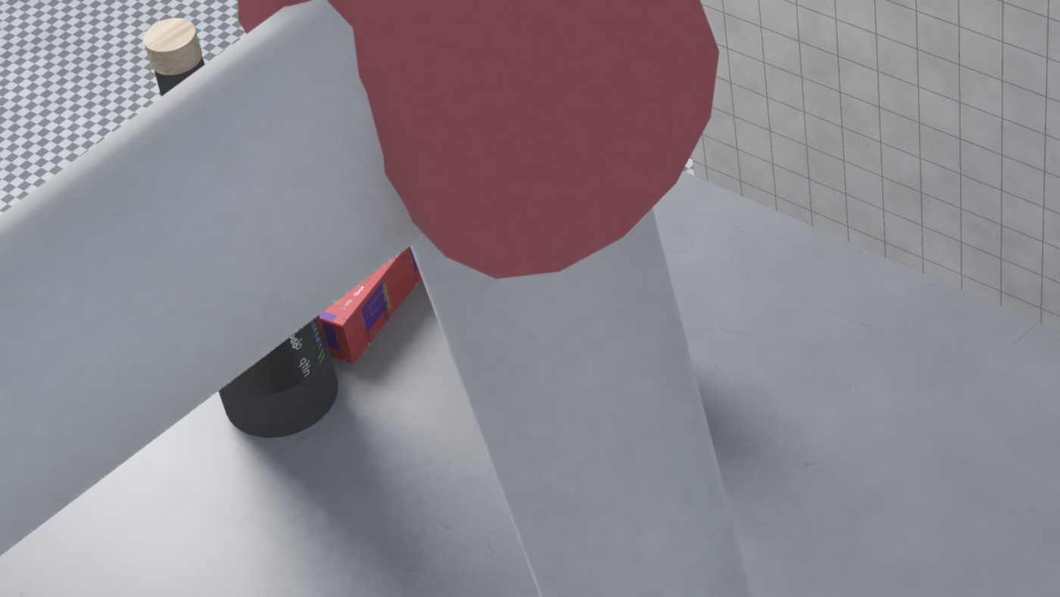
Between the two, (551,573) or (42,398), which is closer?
(42,398)

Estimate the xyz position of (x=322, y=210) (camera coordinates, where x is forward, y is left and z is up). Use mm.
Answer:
(632, 56, 24)

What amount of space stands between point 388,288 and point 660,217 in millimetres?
195

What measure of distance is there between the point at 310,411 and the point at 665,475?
74.6 cm

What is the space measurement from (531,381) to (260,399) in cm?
77.1

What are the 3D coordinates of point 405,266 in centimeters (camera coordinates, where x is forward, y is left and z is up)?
(156.8, 8.3, 2.2)

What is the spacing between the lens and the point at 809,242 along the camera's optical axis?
156.7 cm

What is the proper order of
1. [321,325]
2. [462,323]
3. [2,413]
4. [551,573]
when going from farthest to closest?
[321,325] > [551,573] > [462,323] > [2,413]

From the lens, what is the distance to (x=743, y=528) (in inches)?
55.19

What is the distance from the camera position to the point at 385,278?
1549 mm

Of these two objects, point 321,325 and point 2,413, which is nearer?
point 2,413

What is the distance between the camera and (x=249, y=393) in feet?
4.852

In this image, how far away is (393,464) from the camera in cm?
147.7

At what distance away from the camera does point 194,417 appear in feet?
5.018

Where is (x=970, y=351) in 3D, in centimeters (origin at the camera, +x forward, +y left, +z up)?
(147.8, -27.8, -3.3)

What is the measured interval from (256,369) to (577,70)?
860 millimetres

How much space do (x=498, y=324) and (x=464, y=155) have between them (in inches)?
4.00

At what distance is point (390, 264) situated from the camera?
155.3 centimetres

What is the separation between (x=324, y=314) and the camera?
152.8 centimetres

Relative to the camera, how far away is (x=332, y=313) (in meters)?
1.528

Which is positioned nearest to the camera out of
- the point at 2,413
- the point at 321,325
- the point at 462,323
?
the point at 2,413

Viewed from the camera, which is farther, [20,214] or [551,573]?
[551,573]

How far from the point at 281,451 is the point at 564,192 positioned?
2.861 feet
